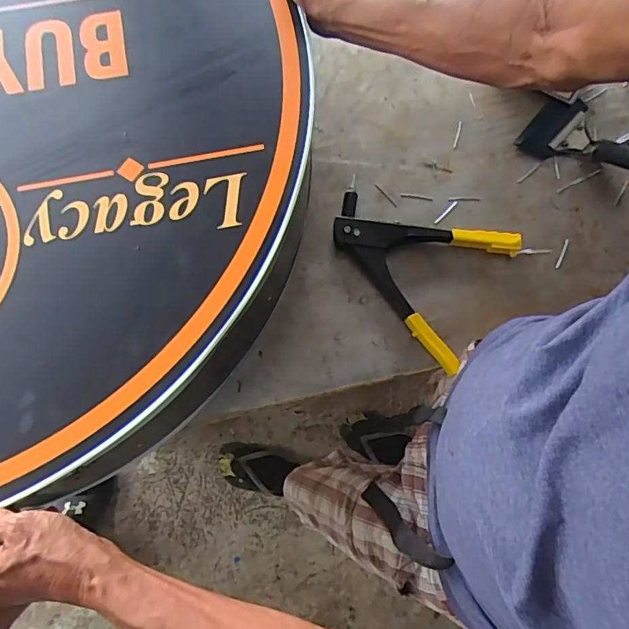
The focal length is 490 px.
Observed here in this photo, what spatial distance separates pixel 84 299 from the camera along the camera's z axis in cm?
45.3

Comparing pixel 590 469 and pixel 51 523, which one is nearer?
pixel 590 469

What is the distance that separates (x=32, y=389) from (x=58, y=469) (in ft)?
0.25

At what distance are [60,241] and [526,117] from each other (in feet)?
2.03

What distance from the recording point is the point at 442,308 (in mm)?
617

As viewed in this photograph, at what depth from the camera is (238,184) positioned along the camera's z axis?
485mm

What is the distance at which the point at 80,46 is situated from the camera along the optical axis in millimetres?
521

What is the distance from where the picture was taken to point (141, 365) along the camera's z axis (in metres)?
0.44

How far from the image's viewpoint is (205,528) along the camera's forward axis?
1.24 metres

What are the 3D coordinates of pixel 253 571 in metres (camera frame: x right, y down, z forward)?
(-0.154, 0.652, 1.224)

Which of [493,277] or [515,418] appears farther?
[493,277]

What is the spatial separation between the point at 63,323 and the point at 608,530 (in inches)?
17.32

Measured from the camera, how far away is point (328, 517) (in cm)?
70.6

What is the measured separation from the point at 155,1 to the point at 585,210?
0.59 m

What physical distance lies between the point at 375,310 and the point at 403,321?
0.127ft

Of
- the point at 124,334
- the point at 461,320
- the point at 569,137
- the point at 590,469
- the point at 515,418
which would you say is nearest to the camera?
the point at 590,469

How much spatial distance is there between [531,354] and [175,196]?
1.153ft

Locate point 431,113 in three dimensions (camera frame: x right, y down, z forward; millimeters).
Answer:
(165, -286, 698)

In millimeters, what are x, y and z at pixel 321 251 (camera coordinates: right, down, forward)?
(9, -83, 644)

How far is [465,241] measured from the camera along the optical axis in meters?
0.63

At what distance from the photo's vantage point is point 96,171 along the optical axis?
1.589 feet

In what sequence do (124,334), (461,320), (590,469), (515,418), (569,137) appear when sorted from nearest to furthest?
(590,469) < (515,418) < (124,334) < (461,320) < (569,137)

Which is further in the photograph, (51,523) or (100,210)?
(100,210)
